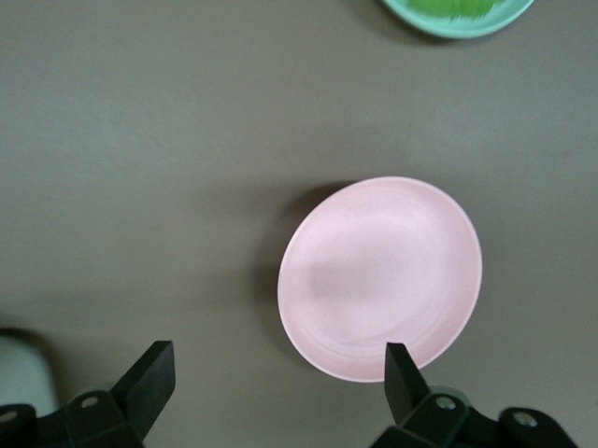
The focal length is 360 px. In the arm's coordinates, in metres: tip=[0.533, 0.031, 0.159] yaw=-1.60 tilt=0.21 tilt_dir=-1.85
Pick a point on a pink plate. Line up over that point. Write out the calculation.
Pink plate: pixel (380, 268)
Spot straight below the gripper: (251, 270)
Offset right in the image ≈ 0.126 m
Offset up in the image ≈ -0.007 m
Image right, in the arm's axes = (cos(yaw), sin(yaw)) = (cos(-1.60), sin(-1.60)) = (-0.029, -1.000)
Image up, in the arm's axes = (-sin(yaw), cos(yaw)) = (1.000, -0.029)
Move = offset right × image right + offset up × image up = 0.126 × (-0.029, -1.000) + (-0.007) × (1.000, -0.029) = (-0.011, -0.126) m
Goal = tip + move = (0.533, 0.031) + (-0.011, -0.126) = (0.522, -0.095) m
Length of the move = √((-0.011)² + (-0.126)²) = 0.126 m
Lined up before the move (within 0.02 m)? 0.126 ≥ 0.02, so no
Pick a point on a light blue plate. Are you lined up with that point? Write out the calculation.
Light blue plate: pixel (455, 28)
Spot straight below the gripper: (251, 270)
Offset right in the image ≈ 0.186 m
Offset up in the image ≈ 0.213 m
Image right, in the arm's axes = (cos(yaw), sin(yaw)) = (cos(-1.60), sin(-1.60)) = (-0.029, -1.000)
Image up, in the arm's axes = (-sin(yaw), cos(yaw)) = (1.000, -0.029)
Move = offset right × image right + offset up × image up = 0.186 × (-0.029, -1.000) + 0.213 × (1.000, -0.029) = (0.208, -0.192) m
Goal = tip + move = (0.533, 0.031) + (0.208, -0.192) = (0.741, -0.161) m
Length of the move = √(0.208² + (-0.192)²) = 0.283 m
Lined up (within 0.02 m)? 0.283 ≥ 0.02, so no
